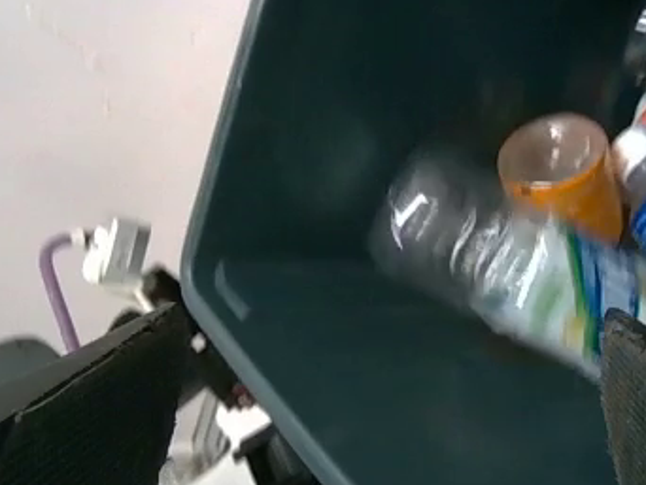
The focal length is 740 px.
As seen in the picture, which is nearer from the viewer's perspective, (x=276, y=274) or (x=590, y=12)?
(x=276, y=274)

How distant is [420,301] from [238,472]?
1.141 ft

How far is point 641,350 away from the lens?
0.373ft

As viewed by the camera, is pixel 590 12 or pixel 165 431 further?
pixel 590 12

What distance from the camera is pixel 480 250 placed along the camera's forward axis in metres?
0.389

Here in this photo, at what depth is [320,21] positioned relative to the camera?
35.0 cm

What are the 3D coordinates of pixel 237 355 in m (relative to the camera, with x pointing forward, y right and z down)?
(0.335, -0.037, 0.050)

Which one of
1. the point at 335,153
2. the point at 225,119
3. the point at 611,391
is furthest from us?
the point at 335,153

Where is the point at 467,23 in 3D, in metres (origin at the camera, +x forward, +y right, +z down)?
(0.385, 0.077, -0.116)

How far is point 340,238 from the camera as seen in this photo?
41.0 centimetres

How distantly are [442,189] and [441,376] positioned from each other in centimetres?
11.1

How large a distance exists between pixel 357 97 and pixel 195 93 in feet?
1.664

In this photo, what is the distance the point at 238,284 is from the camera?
37.4 cm

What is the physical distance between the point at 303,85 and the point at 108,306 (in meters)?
0.619

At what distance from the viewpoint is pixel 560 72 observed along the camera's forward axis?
0.431m

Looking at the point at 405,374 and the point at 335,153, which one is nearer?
the point at 405,374

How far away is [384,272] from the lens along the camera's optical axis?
420mm

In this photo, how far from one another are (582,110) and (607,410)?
359 mm

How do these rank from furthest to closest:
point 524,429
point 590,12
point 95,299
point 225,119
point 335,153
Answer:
point 95,299 → point 590,12 → point 335,153 → point 225,119 → point 524,429

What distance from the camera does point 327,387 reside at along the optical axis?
0.320 meters

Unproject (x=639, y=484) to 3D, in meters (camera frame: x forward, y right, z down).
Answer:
(0.114, 0.051, 0.039)

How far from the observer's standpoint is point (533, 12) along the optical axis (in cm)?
40.0

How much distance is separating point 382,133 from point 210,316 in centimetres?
13.1
